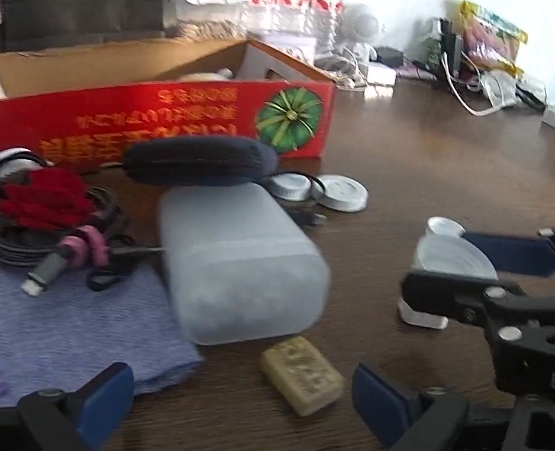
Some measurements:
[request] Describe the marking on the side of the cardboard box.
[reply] It has upside-down yellowish lettering and a round green design with lines radiating from its centre.
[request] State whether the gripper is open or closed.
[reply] It is open.
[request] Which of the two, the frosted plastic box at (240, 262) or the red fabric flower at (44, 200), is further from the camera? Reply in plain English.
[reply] The red fabric flower is the farther one.
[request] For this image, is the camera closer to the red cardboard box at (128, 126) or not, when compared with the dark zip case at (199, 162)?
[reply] no
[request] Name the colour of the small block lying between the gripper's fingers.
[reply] Tan
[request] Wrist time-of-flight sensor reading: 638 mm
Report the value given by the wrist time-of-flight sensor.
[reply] 638 mm
